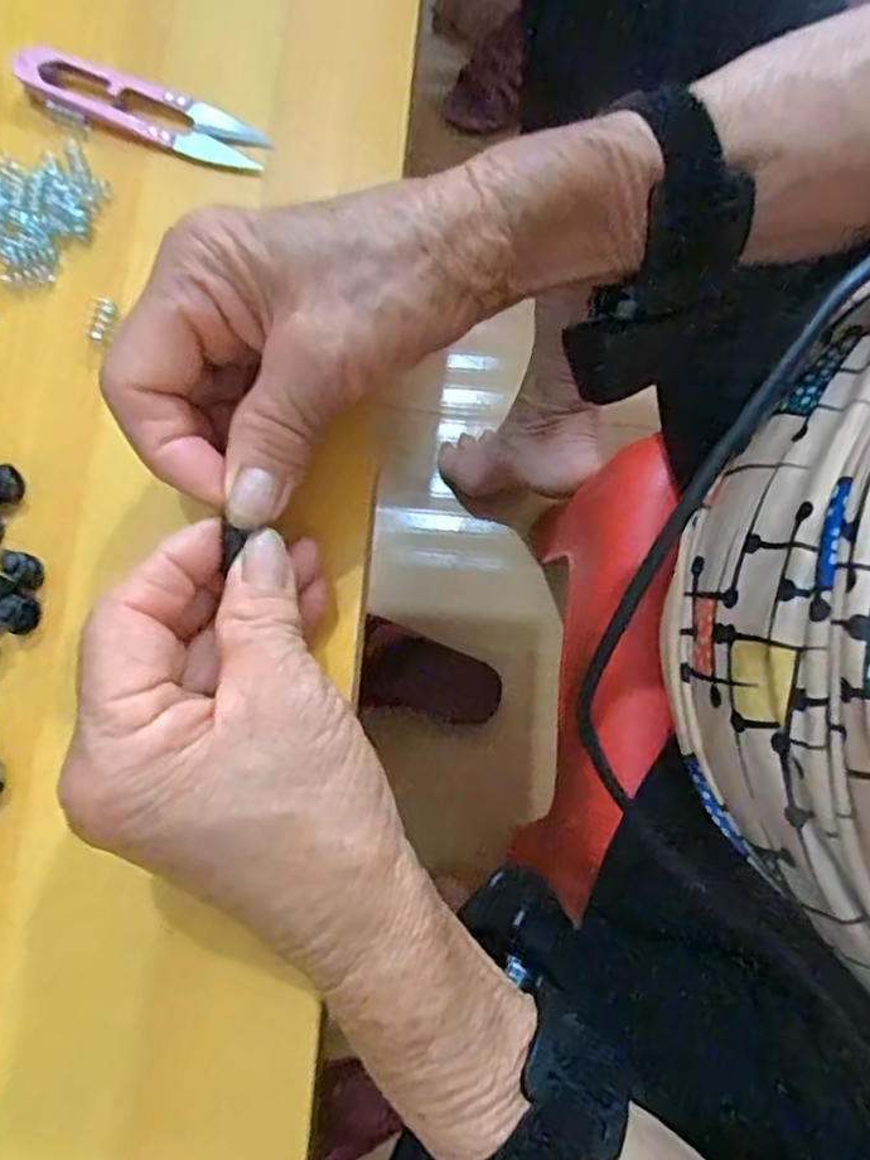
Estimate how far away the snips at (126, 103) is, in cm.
28.7
